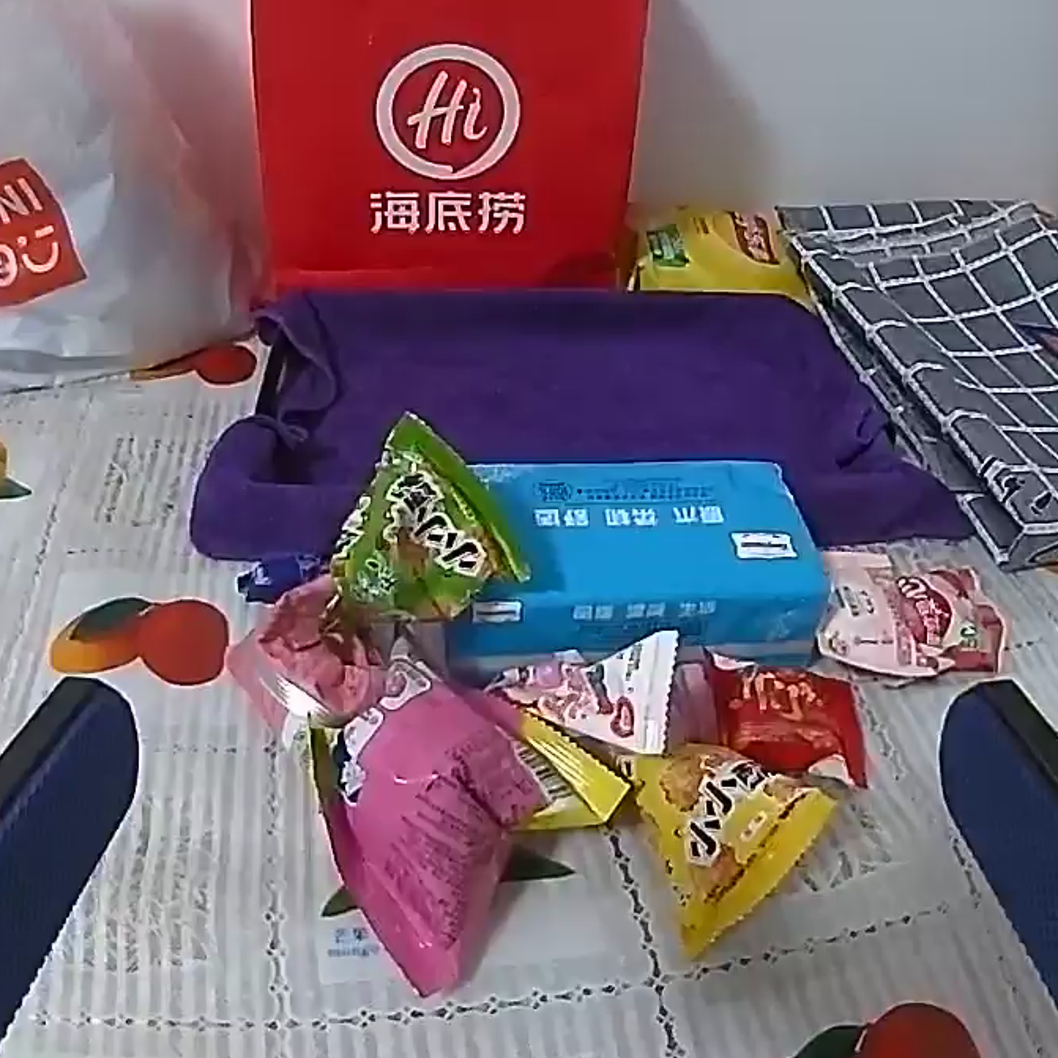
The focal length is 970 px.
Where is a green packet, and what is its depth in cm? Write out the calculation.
Pixel: (426, 532)
Opposite edges: (372, 476), (452, 619)
Size in the image = √((452 − 372)² + (619 − 476)²) = 164 px
Real size ≈ 5.9 cm
Distance = focal length × real size / size in the image = 970 × 5.9 / 164 = 34.9 cm
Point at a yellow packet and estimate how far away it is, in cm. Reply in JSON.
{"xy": [710, 256], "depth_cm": 66.6}
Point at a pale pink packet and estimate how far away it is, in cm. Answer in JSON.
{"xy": [915, 618], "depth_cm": 40.9}
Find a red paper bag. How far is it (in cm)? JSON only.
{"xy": [450, 106], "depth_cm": 55.4}
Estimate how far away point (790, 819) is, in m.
0.28
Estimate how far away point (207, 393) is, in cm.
56.5
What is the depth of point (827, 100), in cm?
70.7
